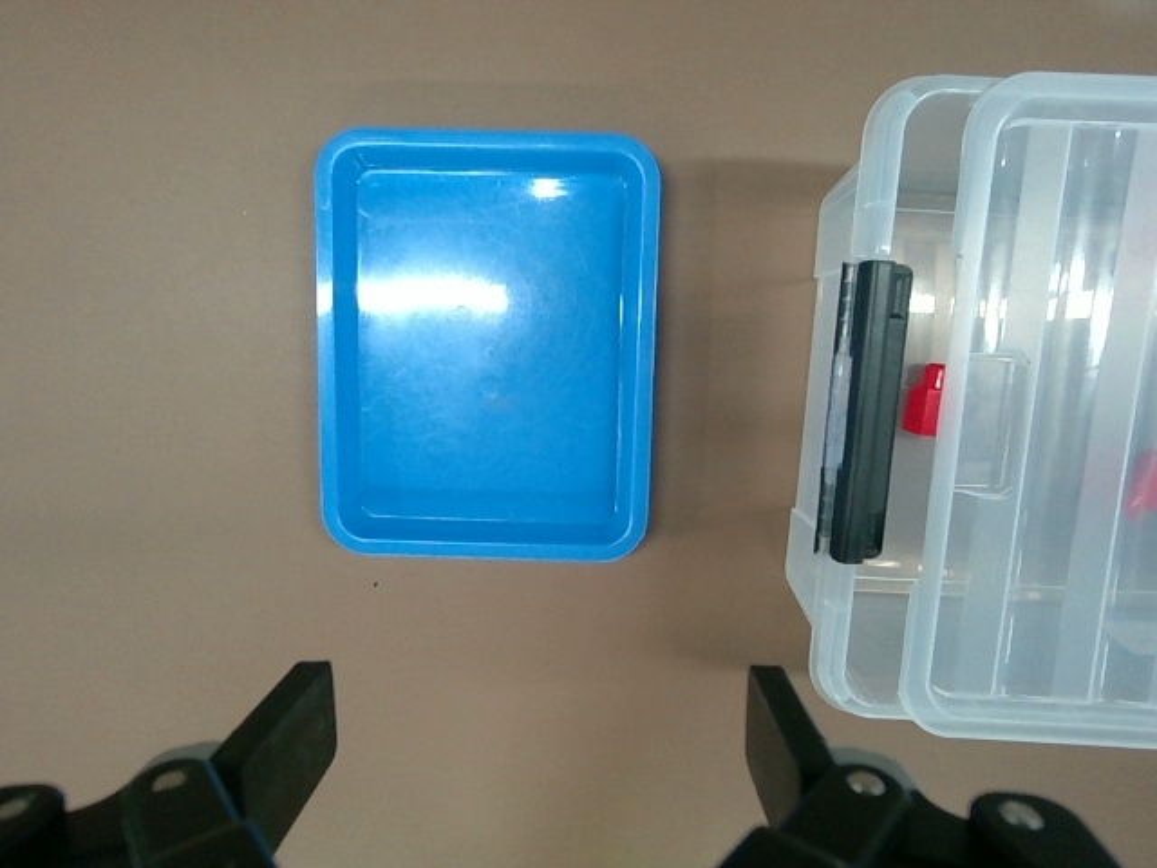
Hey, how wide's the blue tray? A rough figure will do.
261 mm

